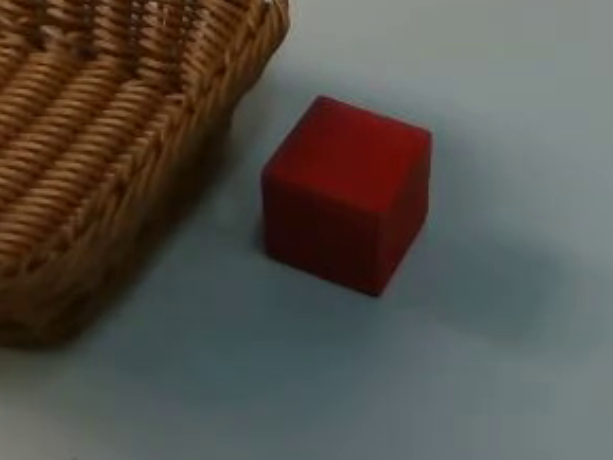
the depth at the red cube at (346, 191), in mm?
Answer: 477 mm.
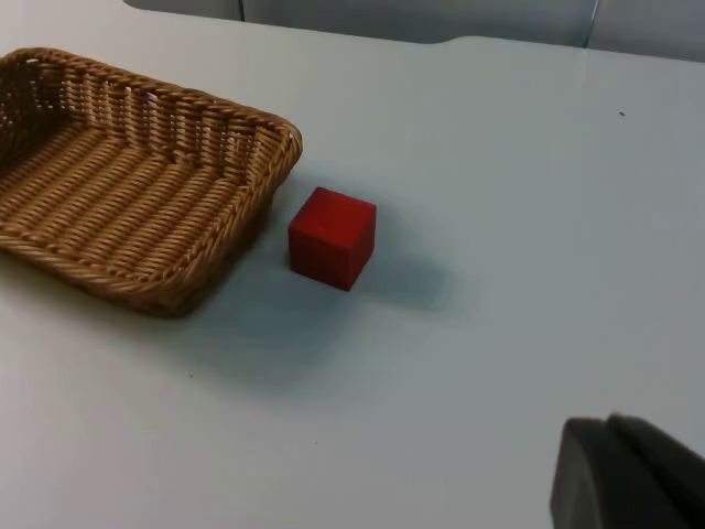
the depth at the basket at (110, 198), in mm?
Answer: 559 mm.
